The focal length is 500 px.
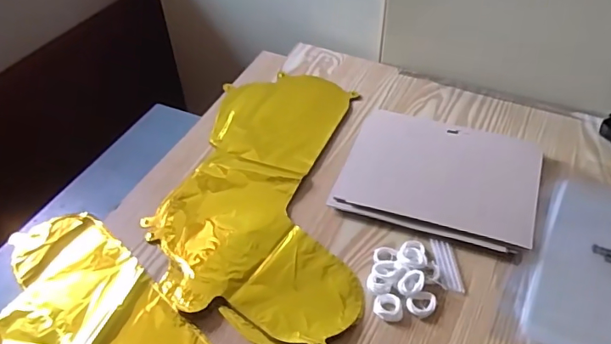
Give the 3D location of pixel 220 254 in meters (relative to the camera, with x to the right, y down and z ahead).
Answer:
(-0.093, 0.090, 0.528)

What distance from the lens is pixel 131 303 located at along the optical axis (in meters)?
0.494

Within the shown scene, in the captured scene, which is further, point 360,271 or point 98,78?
point 98,78

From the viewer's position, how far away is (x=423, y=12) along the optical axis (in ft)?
2.365

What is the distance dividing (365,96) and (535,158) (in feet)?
0.779

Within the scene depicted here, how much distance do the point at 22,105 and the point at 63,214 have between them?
0.484 m

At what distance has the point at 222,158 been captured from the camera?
642 mm

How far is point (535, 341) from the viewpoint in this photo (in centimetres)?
46.6

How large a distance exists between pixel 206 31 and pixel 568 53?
655mm

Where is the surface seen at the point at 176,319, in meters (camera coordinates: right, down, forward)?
(-0.129, 0.148, 0.477)

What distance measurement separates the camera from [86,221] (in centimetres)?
58.3

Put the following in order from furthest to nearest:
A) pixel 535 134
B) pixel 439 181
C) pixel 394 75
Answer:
pixel 394 75
pixel 535 134
pixel 439 181

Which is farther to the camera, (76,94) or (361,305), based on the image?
(76,94)

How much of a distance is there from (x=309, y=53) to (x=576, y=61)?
36.8 centimetres

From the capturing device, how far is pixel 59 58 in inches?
40.39

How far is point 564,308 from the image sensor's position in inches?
19.12

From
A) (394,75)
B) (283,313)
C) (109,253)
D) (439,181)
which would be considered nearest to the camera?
(283,313)

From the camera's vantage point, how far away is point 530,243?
53.4 cm

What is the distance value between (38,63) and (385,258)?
33.04 inches

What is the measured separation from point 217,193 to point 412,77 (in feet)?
1.170

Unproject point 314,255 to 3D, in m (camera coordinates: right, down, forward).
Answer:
(0.008, 0.091, 0.533)

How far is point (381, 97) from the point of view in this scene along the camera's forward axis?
73.4cm

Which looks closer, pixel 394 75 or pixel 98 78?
pixel 394 75
